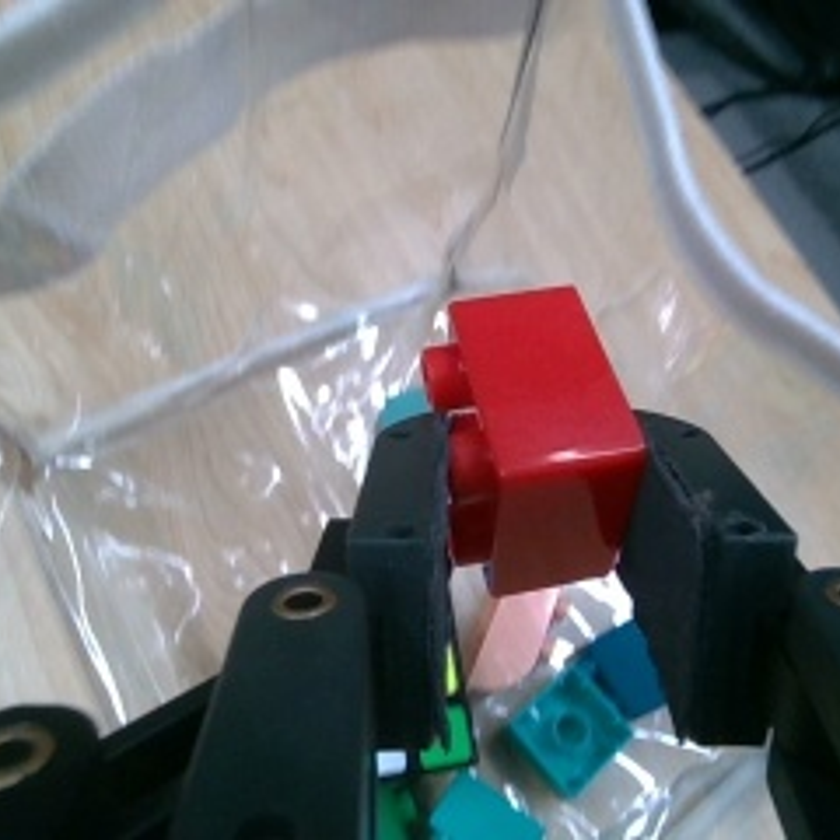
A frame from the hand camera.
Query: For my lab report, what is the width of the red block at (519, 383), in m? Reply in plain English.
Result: Width-wise, the red block at (519, 383) comes in at 0.023 metres.
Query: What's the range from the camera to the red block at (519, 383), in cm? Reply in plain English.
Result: The depth of the red block at (519, 383) is 9.9 centimetres.
